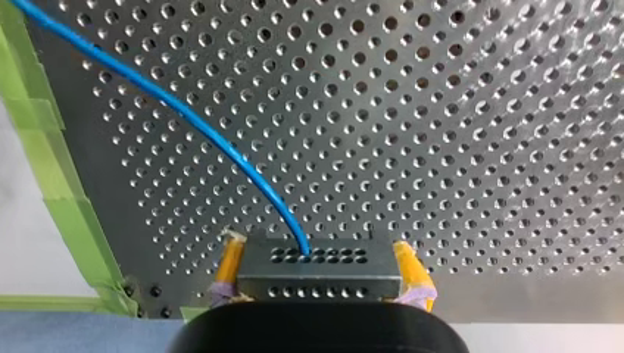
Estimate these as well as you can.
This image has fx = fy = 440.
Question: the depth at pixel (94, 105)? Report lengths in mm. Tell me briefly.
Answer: Seen from the camera, pixel (94, 105) lies at a depth of 331 millimeters.

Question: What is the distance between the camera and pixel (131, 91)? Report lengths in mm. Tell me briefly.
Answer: From the viewpoint of this photo, pixel (131, 91) is 321 millimeters away.

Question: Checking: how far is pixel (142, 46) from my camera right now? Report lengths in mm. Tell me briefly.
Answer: In this image, the depth of pixel (142, 46) is roughly 301 millimeters.

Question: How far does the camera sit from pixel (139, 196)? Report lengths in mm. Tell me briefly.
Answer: The distance from the camera to pixel (139, 196) is 374 millimeters.

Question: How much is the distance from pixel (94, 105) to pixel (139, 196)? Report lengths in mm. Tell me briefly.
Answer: A string stretched from pixel (94, 105) to pixel (139, 196) would measure 83 millimeters.

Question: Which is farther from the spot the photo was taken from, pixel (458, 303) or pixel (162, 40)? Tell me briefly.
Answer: Of pixel (458, 303) and pixel (162, 40), the more distant from the viewpoint is pixel (458, 303).

